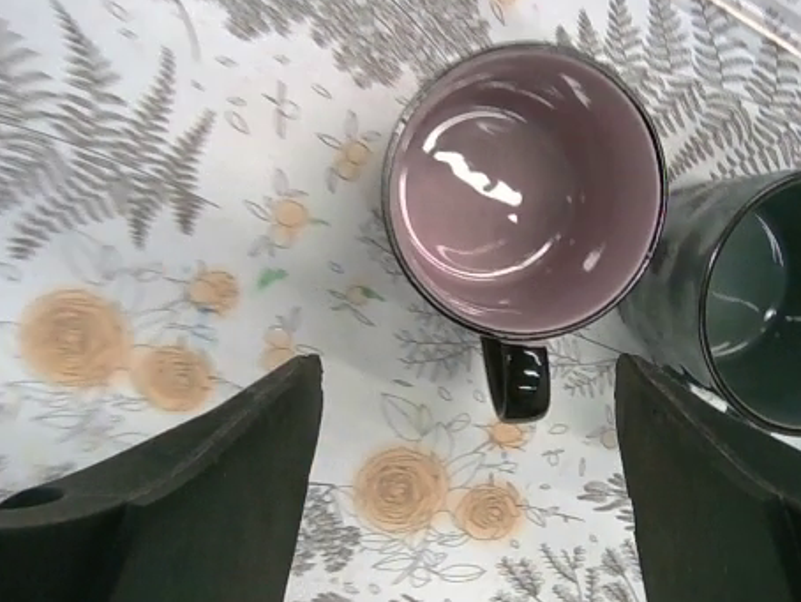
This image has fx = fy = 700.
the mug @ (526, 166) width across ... 87 mm.
